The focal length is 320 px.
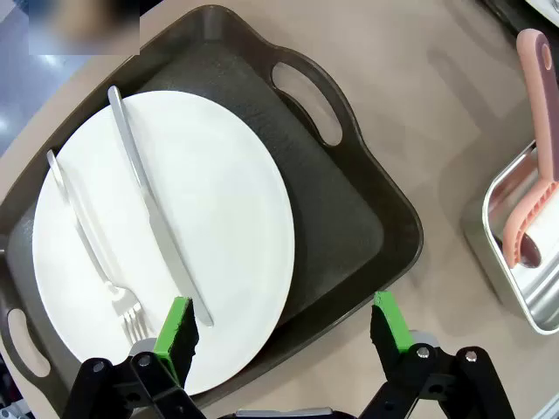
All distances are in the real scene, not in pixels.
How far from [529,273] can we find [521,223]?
0.257 feet

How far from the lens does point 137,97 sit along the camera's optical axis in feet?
0.80

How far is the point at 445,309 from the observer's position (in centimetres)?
22.0

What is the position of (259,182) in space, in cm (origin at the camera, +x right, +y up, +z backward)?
(-1.4, 2.3, -22.6)

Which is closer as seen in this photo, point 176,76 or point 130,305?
point 130,305

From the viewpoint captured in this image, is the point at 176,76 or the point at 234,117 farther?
the point at 176,76

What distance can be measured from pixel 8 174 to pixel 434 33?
505mm

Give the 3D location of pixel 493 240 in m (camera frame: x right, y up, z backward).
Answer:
(0.135, -0.017, -0.169)

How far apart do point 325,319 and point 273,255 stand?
57 millimetres

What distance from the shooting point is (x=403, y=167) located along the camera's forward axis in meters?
0.23

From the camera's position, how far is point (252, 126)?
25.2 centimetres

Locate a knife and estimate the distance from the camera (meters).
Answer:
(153,210), 0.240 meters

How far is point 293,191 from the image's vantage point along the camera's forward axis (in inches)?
9.55

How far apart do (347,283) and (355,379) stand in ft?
0.26

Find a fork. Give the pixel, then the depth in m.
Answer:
[88,245], 0.241 m

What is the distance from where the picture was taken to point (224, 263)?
9.10 inches

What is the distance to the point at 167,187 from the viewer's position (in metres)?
0.24

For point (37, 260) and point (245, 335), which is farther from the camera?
point (37, 260)

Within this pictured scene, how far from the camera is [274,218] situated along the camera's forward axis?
22.2 centimetres
